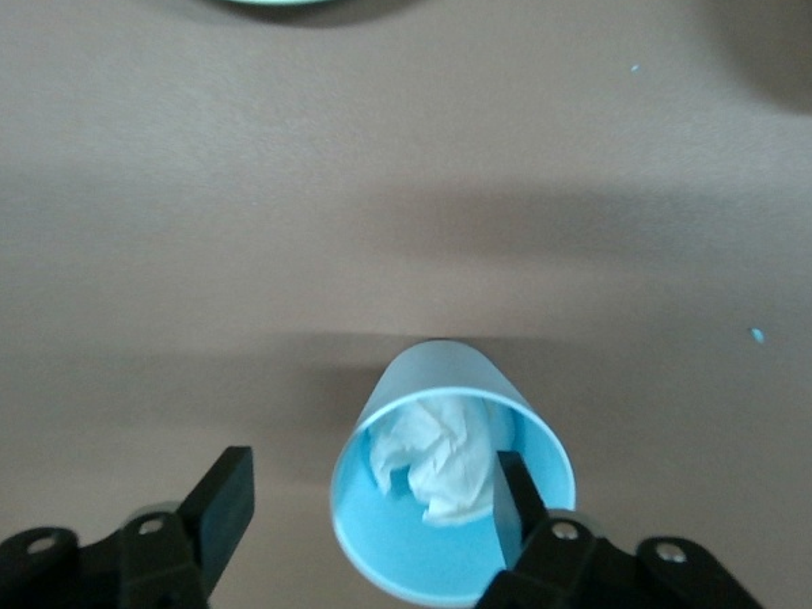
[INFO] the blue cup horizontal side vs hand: right
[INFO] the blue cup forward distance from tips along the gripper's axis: 19 millimeters
